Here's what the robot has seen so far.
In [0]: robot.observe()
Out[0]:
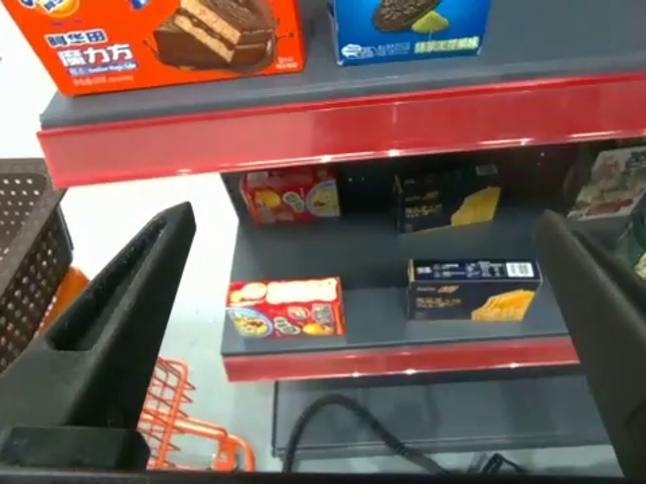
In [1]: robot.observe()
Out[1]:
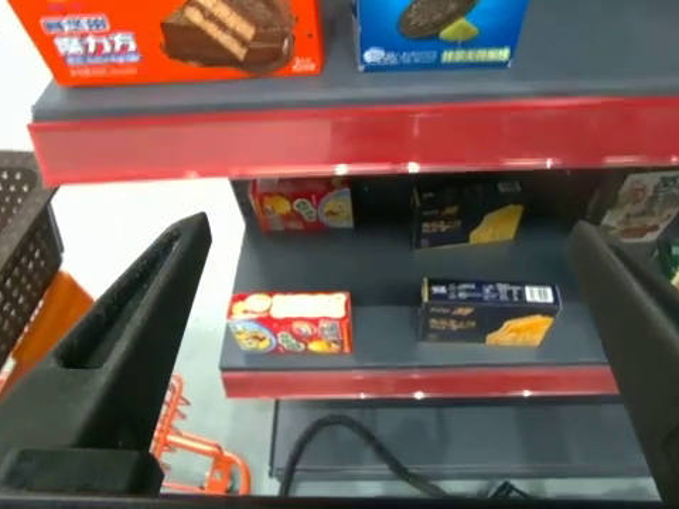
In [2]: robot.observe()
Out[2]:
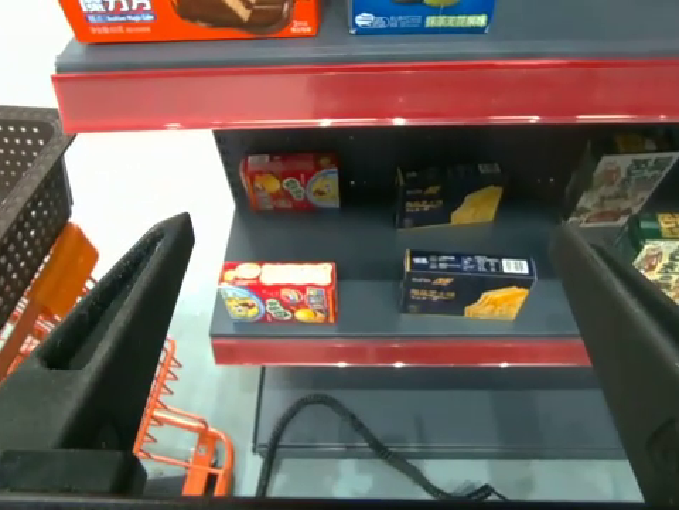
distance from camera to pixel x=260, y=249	73.1 cm
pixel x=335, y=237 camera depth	74.2 cm
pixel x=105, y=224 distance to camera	136.4 cm
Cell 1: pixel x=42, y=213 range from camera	32.7 cm
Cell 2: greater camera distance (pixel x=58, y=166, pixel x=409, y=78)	Pixel x=58, y=166
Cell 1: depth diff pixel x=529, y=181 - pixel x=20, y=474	62.6 cm
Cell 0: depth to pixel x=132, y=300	9.1 cm
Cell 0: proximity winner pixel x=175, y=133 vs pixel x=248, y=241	Pixel x=175, y=133
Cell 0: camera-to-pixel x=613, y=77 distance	26.3 cm
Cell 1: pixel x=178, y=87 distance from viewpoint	28.6 cm
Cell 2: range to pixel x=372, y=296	68.3 cm
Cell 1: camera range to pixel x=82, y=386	7.7 cm
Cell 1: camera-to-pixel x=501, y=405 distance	95.4 cm
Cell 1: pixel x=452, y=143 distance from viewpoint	27.1 cm
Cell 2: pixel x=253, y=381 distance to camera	103.6 cm
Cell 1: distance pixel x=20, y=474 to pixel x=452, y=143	25.3 cm
